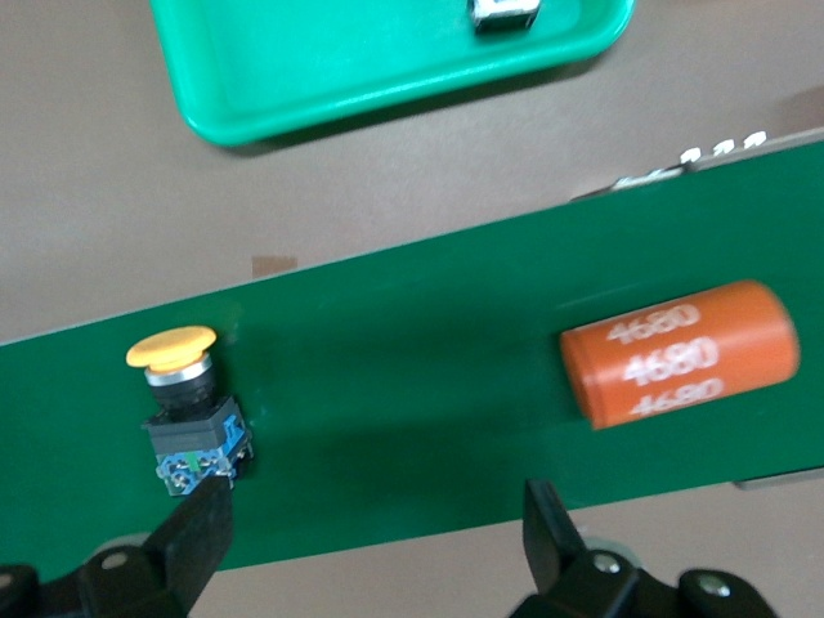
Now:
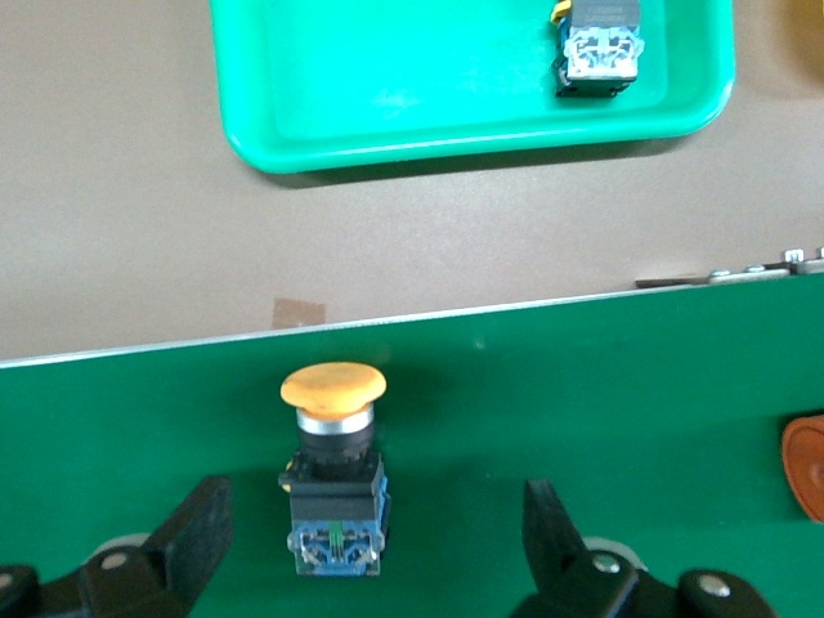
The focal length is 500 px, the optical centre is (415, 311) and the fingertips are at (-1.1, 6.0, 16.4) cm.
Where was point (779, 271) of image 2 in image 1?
[673, 171]
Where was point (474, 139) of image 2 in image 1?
[404, 87]
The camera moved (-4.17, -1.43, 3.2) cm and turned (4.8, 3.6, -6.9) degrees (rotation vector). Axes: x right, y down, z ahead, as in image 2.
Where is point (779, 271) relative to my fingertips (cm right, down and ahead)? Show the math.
Match in image 1: (673, 171)
Lens distortion: small
With the camera's turn undone = (673, 171) rotated by (-4.8, -3.6, 6.9) degrees = (642, 247)
Shift in x = 642 − 779 = -137 px
Pixels from centre = 642 − 415 = 227 px
Depth = (focal length × move right − pixels from centre × move ahead) ÷ shift = (500 × (-4.17) − 227 × 3.2) ÷ (-137) = (-2085 − 726.4) ÷ (-137) = -2811.4 ÷ (-137) = 20.5 cm
Right of the camera ≈ 15.1 cm
Down from the camera ≈ -1.7 cm
From the fingertips = (right, down, depth) − fingertips = (15.1, -1.7, 20.5) − (-1.1, 6.0, 16.4) = (16.2, -7.7, 4.1) cm
Between the fingers? no
